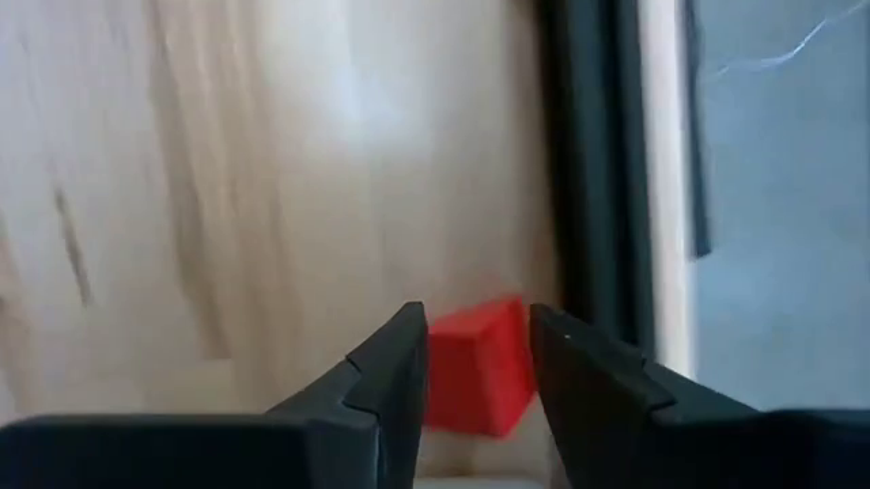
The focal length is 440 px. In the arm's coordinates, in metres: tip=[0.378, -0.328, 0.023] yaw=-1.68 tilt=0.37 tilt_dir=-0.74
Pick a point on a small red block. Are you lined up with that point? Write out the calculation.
Small red block: pixel (475, 374)
Where the gripper would land: (462, 307)
Gap right in the image ~ 0.001 m
Gap up in the image ~ -0.017 m
Image right, in the arm's axes = (cos(yaw), sin(yaw)) = (cos(-1.68), sin(-1.68)) = (-0.109, -0.994)
Image up, in the arm's axes = (-sin(yaw), cos(yaw)) = (0.994, -0.109)
Move = gap right * image right + gap up * image up = 0.001 * (-0.109, -0.994) + (-0.017) * (0.994, -0.109) = (-0.017, 0.001) m
New position = tip + move = (0.378, -0.328) + (-0.017, 0.001) = (0.361, -0.327) m
Distance to move = sqrt((-0.017)**2 + 0.001**2) = 0.017 m
Lined up (within 0.02 m)? 0.017 < 0.02, so yes
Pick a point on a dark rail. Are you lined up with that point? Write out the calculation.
Dark rail: pixel (597, 177)
Where the gripper would land: (462, 307)
Gap right in the image ~ 0.036 m
Gap up in the image ~ 0.037 m
Image right, in the arm's axes = (cos(yaw), sin(yaw)) = (cos(-1.68), sin(-1.68)) = (-0.109, -0.994)
Image up, in the arm's axes = (-sin(yaw), cos(yaw)) = (0.994, -0.109)
Move = gap right * image right + gap up * image up = 0.036 * (-0.109, -0.994) + 0.037 * (0.994, -0.109) = (0.033, -0.040) m
New position = tip + move = (0.378, -0.328) + (0.033, -0.040) = (0.411, -0.368) m
Distance to move = sqrt(0.033**2 + (-0.040)**2) = 0.052 m
Lined up (within 0.02 m)? 0.052 >= 0.02, so no
